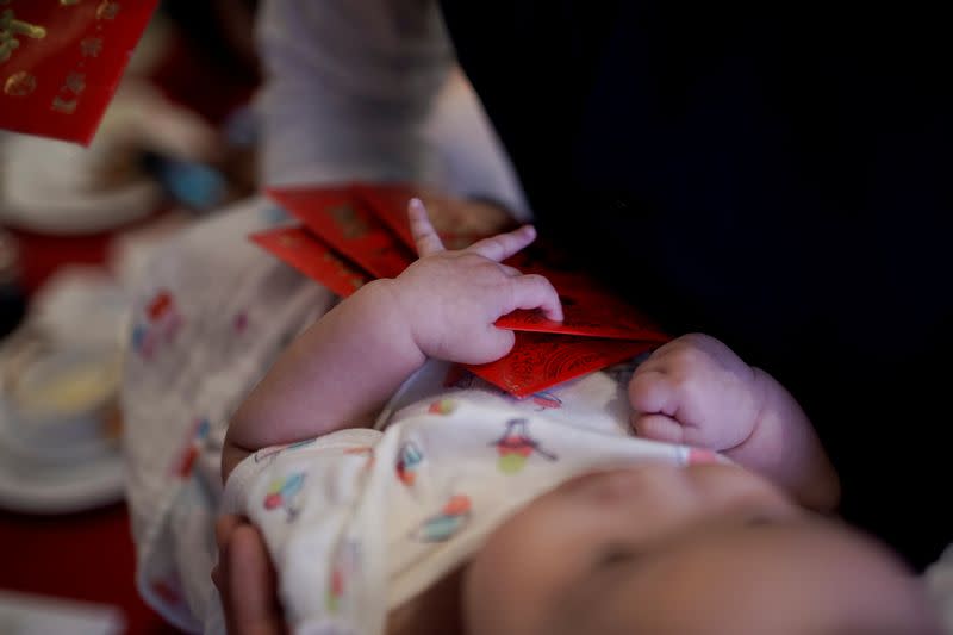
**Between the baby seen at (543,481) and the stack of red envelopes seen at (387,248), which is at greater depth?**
The stack of red envelopes.

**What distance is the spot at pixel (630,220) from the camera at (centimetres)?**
Around 42.9 cm.

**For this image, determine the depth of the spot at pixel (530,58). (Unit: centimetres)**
Around 45.6 cm.

